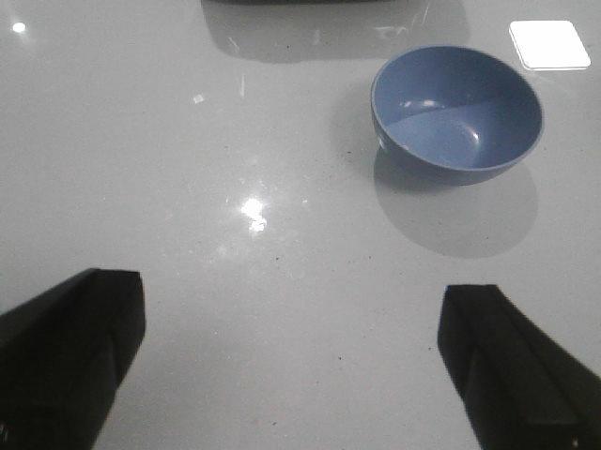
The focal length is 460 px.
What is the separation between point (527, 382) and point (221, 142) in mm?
365

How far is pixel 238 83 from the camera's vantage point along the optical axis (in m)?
0.452

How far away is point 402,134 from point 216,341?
0.240 meters

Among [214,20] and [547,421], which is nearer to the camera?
[547,421]

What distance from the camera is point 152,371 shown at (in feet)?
1.023

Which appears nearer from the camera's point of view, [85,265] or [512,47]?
[85,265]

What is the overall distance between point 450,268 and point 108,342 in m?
0.309

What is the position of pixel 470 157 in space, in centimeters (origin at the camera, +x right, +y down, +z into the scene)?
(15.0, -4.2, 40.8)

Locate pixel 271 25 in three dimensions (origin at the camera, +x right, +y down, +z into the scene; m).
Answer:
(-0.032, -0.192, 0.497)

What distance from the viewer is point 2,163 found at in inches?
15.65

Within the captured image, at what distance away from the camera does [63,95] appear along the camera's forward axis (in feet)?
1.443

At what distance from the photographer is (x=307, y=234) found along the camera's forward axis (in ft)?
1.203

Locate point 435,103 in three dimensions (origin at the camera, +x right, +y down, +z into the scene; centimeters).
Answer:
(12.4, -9.3, 42.8)

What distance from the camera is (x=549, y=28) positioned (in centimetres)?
50.2

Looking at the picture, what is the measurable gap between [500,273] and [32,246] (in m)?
0.359

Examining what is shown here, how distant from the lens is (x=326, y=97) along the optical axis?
445 mm

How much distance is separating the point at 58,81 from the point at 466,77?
0.384 meters

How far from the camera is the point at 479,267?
0.355 m

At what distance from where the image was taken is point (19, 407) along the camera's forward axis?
0.067 meters

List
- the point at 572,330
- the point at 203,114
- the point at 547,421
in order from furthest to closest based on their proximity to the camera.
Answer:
the point at 203,114, the point at 572,330, the point at 547,421

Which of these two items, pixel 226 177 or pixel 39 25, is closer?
pixel 226 177

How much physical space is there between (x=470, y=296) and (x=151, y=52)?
1.492 ft

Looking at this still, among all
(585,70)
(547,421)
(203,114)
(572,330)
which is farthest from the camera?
(585,70)
